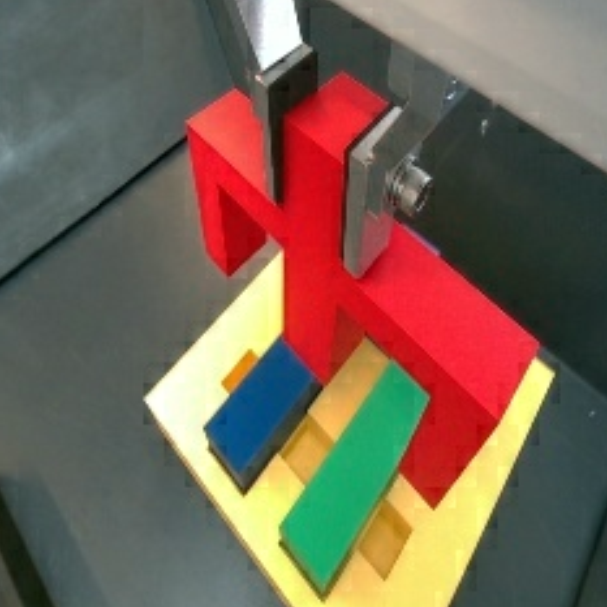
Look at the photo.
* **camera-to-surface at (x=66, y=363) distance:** 38.6cm
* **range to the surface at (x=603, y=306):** 34.4cm
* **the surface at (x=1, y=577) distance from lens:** 26.4cm
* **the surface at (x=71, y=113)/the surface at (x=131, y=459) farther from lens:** The surface at (x=71, y=113)
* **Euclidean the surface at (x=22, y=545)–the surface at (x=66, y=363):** 12.4cm
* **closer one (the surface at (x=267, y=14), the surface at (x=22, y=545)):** The surface at (x=267, y=14)
